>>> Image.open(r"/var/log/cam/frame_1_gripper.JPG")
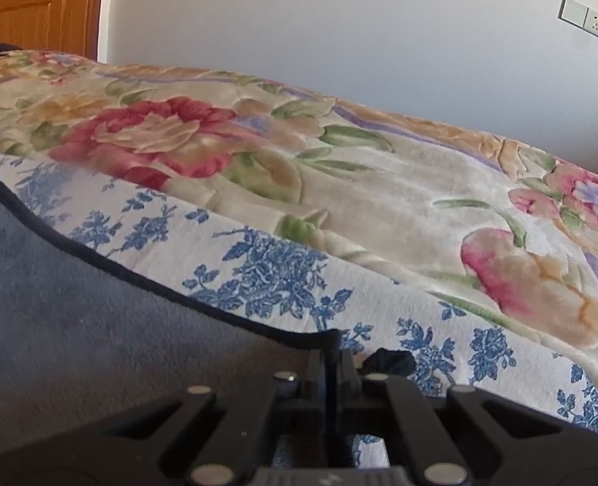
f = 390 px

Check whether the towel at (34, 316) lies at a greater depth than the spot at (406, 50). nope
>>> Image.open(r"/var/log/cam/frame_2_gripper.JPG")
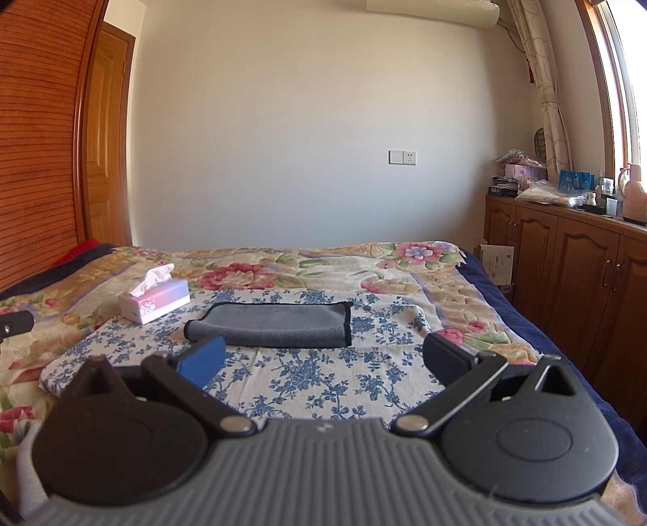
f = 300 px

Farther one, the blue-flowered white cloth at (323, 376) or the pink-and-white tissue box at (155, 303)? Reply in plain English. The pink-and-white tissue box is the farther one.
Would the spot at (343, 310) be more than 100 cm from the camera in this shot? nope
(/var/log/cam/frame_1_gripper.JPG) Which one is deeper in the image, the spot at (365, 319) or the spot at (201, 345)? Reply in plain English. Probably the spot at (365, 319).
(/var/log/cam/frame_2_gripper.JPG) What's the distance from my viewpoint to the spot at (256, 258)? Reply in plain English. 100.6 cm or so.
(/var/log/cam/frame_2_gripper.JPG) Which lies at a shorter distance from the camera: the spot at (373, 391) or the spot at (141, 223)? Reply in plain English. The spot at (373, 391) is closest.
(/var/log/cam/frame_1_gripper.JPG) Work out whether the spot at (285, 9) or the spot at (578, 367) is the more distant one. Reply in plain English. The spot at (285, 9), I'd say.
